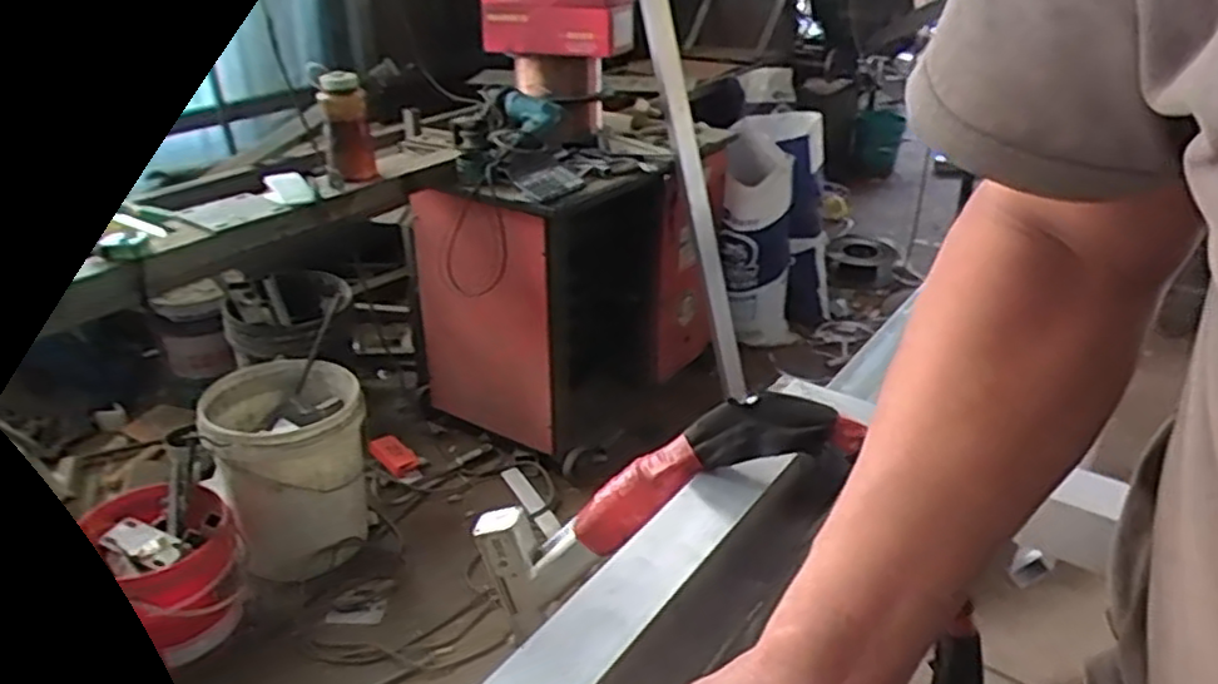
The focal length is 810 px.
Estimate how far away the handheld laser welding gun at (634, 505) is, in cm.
63.2
